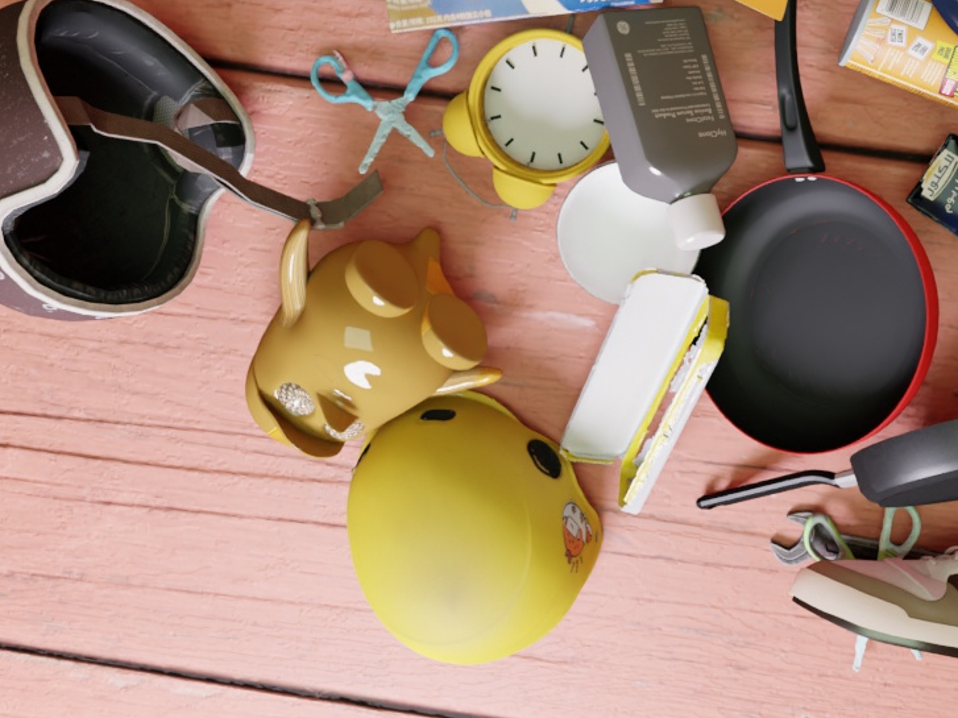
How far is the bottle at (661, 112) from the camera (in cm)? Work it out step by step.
Opposite edges: (636, 9), (699, 249)
Real size across the view ≈ 18.1 cm
Size in pixels = √((699 - 636)² + (249 - 9)²) = 248 px
Focal length ≈ 1210 px
Depth = focal length · real size / size in pixels = 1210 · 18.1 / 248 = 88.3 cm
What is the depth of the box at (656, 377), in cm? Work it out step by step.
Opposite edges: (719, 298), (620, 510)
Real size across the view ≈ 18.5 cm
Size in pixels = √((719 - 620)² + (510 - 298)²) = 234 px
Depth = focal length · real size / size in pixels = 1210 · 18.5 / 234 = 95.7 cm
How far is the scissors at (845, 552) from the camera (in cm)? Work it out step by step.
Opposite edges: (915, 507), (855, 670)
Real size across the view ≈ 15.1 cm
Size in pixels = √((915 - 855)² + (670 - 507)²) = 174 px
Depth = focal length · real size / size in pixels = 1210 · 15.1 / 174 = 105.0 cm
